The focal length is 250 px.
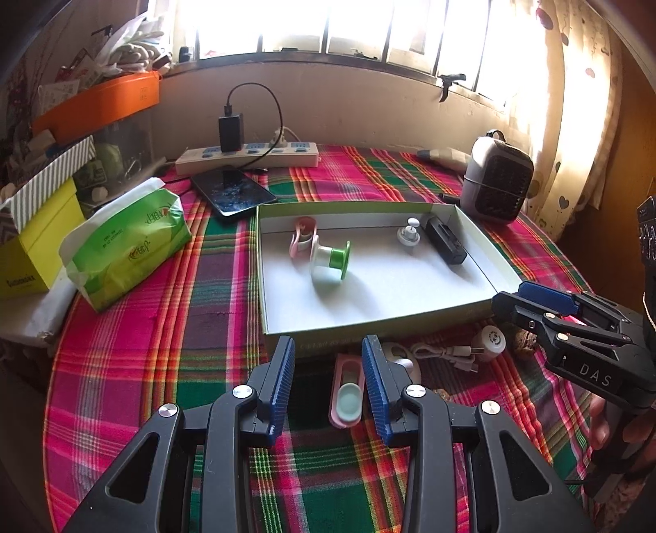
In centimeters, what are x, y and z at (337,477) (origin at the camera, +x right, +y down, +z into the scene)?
(0.6, 11.6, 11.5)

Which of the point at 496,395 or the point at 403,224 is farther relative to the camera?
the point at 403,224

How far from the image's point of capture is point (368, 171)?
0.416 meters

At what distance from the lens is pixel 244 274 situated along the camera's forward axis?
21.8cm

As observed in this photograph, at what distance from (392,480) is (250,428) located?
0.358 ft

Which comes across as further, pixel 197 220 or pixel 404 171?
pixel 404 171

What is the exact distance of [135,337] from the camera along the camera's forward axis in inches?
6.23

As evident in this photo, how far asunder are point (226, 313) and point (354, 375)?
0.361ft

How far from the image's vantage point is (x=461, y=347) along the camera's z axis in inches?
6.53

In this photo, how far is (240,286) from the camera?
0.682ft

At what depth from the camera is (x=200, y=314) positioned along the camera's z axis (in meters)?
0.184

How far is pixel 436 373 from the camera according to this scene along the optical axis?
168 millimetres

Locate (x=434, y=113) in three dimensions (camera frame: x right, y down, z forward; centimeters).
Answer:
(27.2, -42.0, 50.2)

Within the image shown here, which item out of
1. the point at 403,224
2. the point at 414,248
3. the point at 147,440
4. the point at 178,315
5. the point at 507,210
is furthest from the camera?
the point at 507,210

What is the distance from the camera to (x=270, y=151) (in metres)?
0.369

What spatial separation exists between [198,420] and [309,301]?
142 millimetres

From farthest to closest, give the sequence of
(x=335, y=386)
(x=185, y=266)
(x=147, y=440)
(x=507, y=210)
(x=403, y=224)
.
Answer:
(x=507, y=210)
(x=403, y=224)
(x=185, y=266)
(x=335, y=386)
(x=147, y=440)

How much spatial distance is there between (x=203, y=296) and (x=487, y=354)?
0.780ft

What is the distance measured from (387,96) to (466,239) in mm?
424

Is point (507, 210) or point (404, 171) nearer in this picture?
point (507, 210)

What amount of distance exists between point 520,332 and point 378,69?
578 mm

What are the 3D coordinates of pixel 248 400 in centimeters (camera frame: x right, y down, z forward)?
(-2.6, 4.0, 7.3)

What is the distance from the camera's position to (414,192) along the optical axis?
0.373 meters
